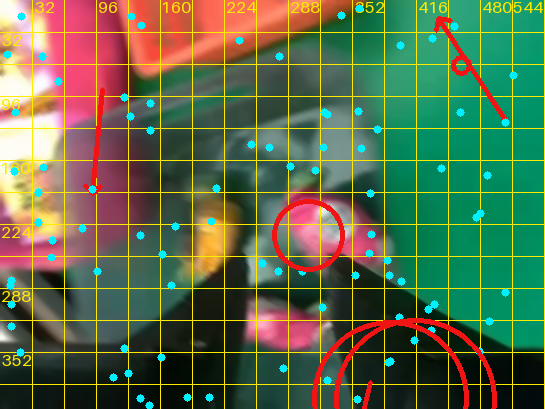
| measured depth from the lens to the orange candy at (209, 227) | 206 millimetres. |
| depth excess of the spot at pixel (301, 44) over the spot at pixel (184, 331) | 137 millimetres. |
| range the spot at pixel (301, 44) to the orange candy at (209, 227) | 110 millimetres. |
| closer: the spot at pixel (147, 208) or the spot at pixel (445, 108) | The spot at pixel (445, 108). |
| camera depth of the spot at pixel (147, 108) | 145 millimetres. |
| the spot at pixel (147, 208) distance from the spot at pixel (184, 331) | 171 millimetres. |
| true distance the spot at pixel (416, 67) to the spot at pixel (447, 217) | 74 millimetres. |
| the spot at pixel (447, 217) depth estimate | 187 millimetres. |
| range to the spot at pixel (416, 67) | 182 millimetres. |
